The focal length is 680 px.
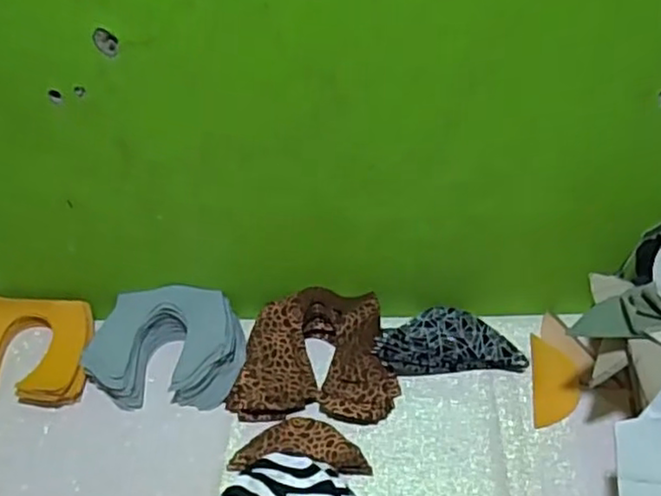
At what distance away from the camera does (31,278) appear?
750mm

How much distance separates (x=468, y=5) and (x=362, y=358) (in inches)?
13.37

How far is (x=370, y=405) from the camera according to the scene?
651 mm

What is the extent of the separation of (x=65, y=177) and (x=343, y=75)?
0.287 metres

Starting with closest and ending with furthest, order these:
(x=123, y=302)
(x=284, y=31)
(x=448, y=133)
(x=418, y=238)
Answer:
(x=284, y=31)
(x=448, y=133)
(x=418, y=238)
(x=123, y=302)

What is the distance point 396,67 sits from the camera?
1.804 feet

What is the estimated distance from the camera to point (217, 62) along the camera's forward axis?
54.7cm

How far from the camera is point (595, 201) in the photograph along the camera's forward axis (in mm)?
635

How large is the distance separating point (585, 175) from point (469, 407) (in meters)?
0.245

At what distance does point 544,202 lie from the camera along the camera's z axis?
0.634 m

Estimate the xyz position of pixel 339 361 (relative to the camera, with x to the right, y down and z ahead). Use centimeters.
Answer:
(0.9, 11.3, 67.4)

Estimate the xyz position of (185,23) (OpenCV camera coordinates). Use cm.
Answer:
(-11.3, -17.5, 52.8)

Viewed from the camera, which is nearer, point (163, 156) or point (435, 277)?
point (163, 156)

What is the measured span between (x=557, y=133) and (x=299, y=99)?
22.1 cm

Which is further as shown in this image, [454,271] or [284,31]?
[454,271]

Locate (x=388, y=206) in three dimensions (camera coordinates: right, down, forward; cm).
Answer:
(5.4, -3.8, 63.3)

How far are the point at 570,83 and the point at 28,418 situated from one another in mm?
608

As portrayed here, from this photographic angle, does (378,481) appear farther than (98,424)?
No

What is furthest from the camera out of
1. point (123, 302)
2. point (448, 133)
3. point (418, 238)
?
point (123, 302)

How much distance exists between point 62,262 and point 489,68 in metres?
0.475

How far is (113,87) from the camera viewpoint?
569 mm

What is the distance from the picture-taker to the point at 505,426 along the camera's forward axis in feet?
2.108

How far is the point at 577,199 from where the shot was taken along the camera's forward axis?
63.1cm
